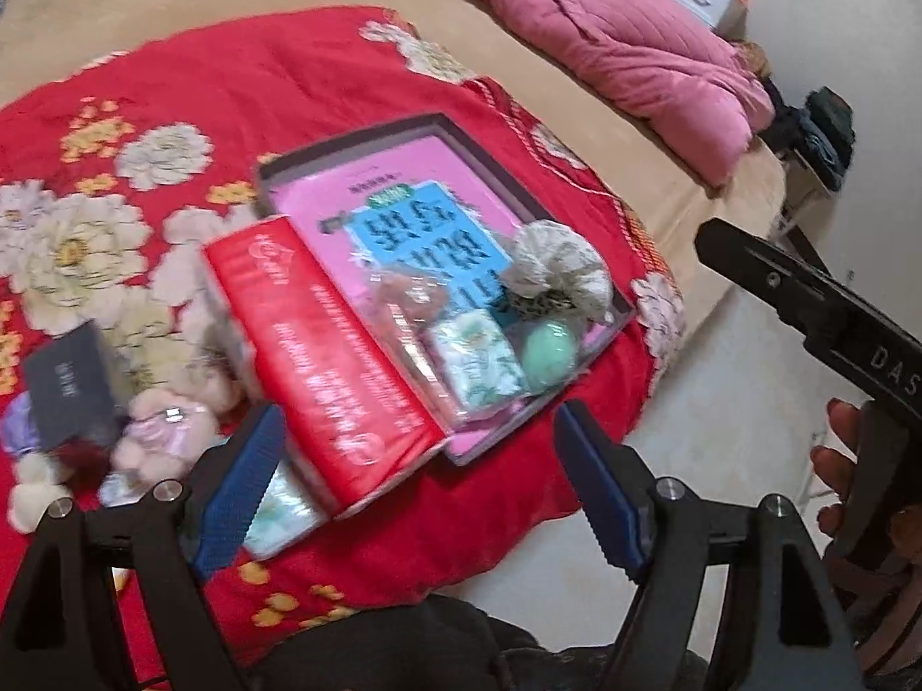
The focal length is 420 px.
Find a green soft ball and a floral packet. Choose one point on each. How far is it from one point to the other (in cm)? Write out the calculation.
Green soft ball: pixel (552, 352), depth: about 30.0 cm
Floral packet: pixel (284, 509), depth: about 21.3 cm
Gap in the image plane: about 19.8 cm
Depth gap = 30.0 - 21.3 = 8.7 cm
Straight-line distance = sqrt(gap in the image plane^2 + depth gap^2) = sqrt(19.8^2 + 8.7^2) = 21.6 cm
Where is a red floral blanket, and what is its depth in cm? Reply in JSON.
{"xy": [265, 65], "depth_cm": 47.5}
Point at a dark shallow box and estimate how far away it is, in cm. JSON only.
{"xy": [357, 141], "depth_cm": 40.7}
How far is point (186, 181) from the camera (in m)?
0.359
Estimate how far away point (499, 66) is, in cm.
61.8
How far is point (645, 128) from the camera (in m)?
0.626
